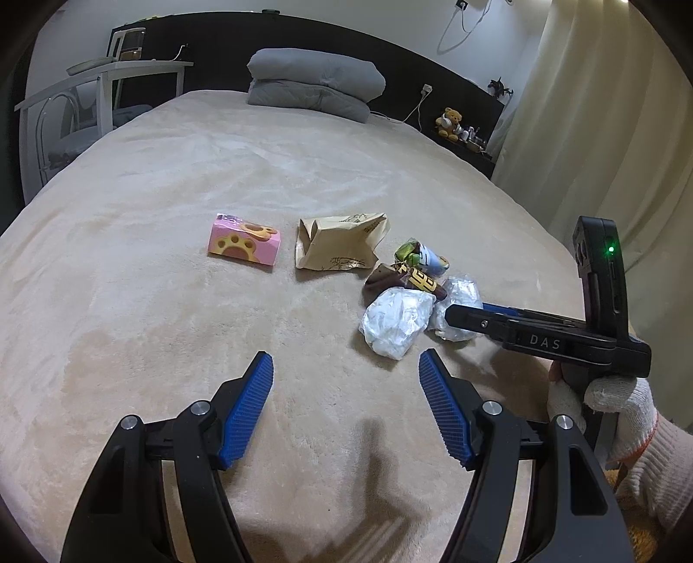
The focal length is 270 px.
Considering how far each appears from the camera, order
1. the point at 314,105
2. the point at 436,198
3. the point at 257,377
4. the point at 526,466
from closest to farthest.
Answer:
the point at 257,377, the point at 526,466, the point at 436,198, the point at 314,105

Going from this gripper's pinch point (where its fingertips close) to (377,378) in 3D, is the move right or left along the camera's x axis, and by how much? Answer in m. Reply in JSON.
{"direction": "right", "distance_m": 0.021}

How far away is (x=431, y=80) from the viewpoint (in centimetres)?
141.6

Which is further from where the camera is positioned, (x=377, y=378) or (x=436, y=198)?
(x=436, y=198)

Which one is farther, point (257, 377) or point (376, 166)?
point (376, 166)

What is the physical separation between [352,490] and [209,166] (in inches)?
16.92

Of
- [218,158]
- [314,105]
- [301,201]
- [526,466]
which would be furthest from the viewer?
[314,105]

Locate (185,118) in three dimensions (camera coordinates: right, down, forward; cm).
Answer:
(-49.1, -51.6, 57.1)

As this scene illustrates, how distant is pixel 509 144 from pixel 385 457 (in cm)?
216.6

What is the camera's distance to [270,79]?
37.04 inches

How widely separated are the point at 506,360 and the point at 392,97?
1.86 metres

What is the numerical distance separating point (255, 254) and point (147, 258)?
102 mm

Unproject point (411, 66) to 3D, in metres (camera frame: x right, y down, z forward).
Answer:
(0.431, -1.527, 1.319)

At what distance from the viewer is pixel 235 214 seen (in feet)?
0.87

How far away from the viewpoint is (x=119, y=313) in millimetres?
138

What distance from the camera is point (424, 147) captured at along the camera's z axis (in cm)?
100.8

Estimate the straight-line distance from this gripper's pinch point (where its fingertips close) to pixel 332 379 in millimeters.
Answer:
47

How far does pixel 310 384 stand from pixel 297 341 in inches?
1.33

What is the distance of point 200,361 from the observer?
0.469 feet

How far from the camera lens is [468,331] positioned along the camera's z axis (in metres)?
0.21

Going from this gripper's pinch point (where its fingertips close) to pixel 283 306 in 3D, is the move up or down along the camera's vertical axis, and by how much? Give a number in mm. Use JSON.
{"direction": "up", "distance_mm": 21}

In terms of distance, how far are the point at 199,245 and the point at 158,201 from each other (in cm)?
11.5

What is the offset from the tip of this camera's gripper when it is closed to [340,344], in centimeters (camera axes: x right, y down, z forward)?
(-0.6, 0.6, 6.2)

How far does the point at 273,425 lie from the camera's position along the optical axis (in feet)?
0.44

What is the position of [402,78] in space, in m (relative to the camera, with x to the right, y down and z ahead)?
(0.371, -1.436, 1.381)

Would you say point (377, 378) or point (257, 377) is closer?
point (257, 377)

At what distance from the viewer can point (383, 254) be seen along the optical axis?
0.947 ft
